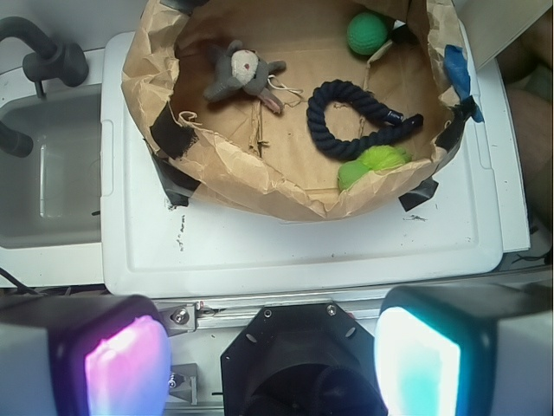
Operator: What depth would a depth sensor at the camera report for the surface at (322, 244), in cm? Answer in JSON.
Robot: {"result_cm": 30.2}
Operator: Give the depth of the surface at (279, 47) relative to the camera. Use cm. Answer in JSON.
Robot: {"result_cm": 30.6}
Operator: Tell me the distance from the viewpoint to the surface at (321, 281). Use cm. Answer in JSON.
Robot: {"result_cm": 29.8}
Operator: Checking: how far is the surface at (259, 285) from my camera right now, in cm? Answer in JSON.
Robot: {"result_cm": 30.1}
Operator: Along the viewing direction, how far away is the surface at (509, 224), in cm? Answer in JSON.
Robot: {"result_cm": 29.5}
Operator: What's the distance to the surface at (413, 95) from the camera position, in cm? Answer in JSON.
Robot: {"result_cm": 28.3}
